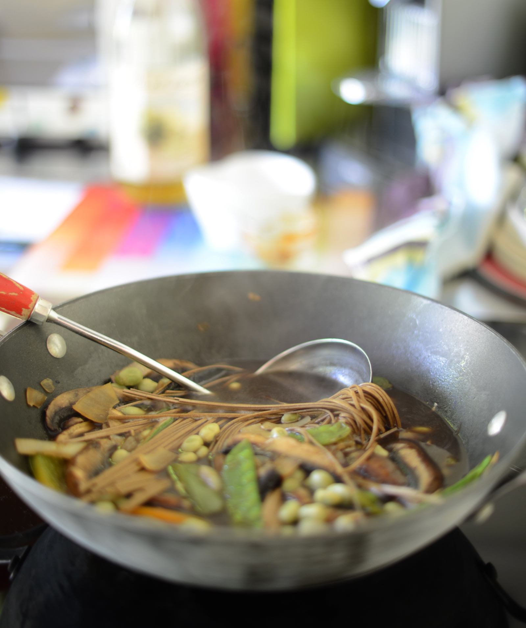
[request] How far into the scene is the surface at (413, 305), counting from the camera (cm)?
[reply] 60.1 centimetres.
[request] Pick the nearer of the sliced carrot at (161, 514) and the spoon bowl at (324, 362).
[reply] The sliced carrot.
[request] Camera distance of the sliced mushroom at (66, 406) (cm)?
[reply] 55.3 centimetres.
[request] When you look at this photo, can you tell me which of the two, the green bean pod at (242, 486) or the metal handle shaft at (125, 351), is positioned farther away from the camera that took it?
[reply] The metal handle shaft.
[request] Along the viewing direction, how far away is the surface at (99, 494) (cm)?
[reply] 47.8 centimetres.
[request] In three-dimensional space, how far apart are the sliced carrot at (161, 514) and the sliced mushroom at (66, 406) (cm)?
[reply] 11.9 centimetres.
